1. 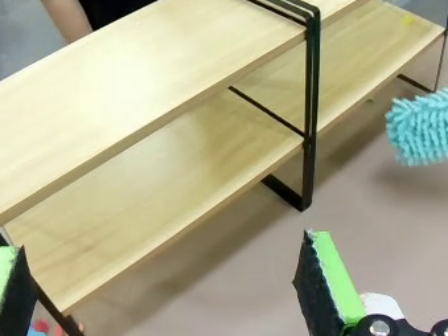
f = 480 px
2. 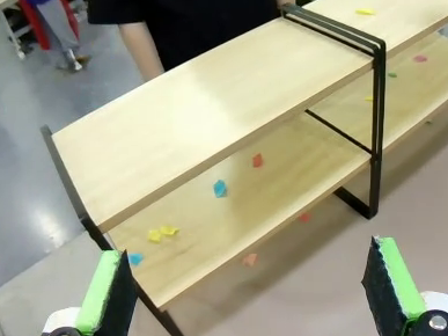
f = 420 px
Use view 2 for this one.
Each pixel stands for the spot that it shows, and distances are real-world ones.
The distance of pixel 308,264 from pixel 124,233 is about 314 millimeters.
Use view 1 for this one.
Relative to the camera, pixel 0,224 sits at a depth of 390 millimeters.
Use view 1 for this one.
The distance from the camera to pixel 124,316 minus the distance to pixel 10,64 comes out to -1884 millimeters.
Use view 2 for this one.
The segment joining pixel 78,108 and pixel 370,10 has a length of 2438 millimeters.
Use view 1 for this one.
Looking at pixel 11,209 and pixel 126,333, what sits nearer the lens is pixel 11,209.
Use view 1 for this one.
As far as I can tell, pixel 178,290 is 699 millimeters from the camera.
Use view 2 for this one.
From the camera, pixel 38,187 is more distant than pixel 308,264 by 1522 millimeters.
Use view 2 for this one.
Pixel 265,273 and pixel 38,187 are 1887 millimeters apart.
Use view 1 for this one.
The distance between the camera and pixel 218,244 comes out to 749 millimeters.
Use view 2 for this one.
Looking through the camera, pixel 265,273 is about 709 millimeters away.
